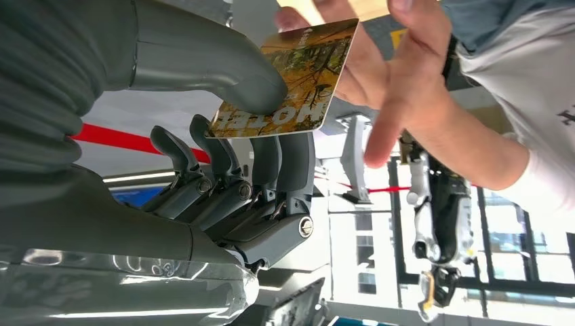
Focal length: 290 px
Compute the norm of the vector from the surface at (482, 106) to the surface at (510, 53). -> Approx. 2.19 metres.
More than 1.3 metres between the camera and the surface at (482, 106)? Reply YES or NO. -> YES.
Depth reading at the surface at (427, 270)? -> Approx. 1.68 metres.
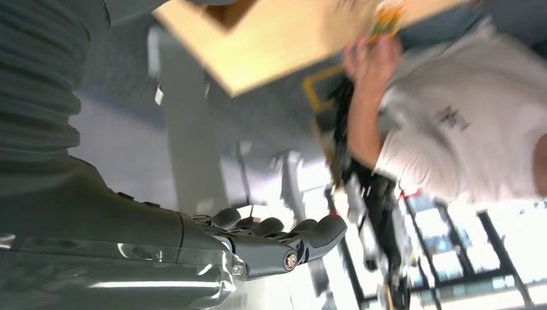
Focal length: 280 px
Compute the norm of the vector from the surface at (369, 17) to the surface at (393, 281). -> Approx. 1.60 metres.
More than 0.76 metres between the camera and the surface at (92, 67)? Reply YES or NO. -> YES.
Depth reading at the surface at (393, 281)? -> Approx. 1.63 metres.
